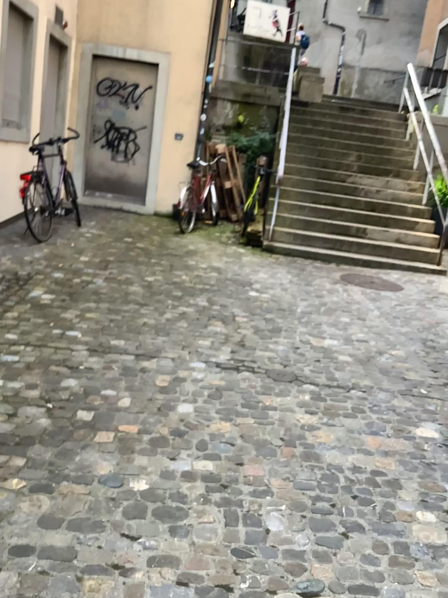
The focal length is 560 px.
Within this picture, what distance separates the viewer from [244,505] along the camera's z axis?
233 centimetres

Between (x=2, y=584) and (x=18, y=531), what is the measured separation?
23 centimetres

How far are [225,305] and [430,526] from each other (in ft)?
8.66

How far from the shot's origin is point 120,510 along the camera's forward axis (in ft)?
7.29

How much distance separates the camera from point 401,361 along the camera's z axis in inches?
157

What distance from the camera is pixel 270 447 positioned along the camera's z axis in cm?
276

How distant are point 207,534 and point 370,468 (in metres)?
0.92

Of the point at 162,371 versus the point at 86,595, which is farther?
the point at 162,371

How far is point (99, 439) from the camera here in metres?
2.65

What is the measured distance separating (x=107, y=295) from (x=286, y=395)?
188 centimetres

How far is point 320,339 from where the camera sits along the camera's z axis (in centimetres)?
420

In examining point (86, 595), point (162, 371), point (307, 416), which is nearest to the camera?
point (86, 595)

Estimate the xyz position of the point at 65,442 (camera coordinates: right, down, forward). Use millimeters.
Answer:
(-726, 657, 2598)

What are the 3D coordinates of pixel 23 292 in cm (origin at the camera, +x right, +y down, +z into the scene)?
(-155, -5, 437)

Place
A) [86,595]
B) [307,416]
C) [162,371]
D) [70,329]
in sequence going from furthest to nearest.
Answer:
[70,329] → [162,371] → [307,416] → [86,595]

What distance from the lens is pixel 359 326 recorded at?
4599 mm

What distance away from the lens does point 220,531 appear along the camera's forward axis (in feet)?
7.13

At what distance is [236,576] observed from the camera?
1980 millimetres

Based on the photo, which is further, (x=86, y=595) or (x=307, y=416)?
(x=307, y=416)

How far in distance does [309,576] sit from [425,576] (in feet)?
1.43

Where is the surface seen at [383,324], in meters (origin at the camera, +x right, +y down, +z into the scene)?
(1.34, 0.21, 4.74)

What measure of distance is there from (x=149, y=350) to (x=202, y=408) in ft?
2.46

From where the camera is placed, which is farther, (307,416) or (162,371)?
(162,371)
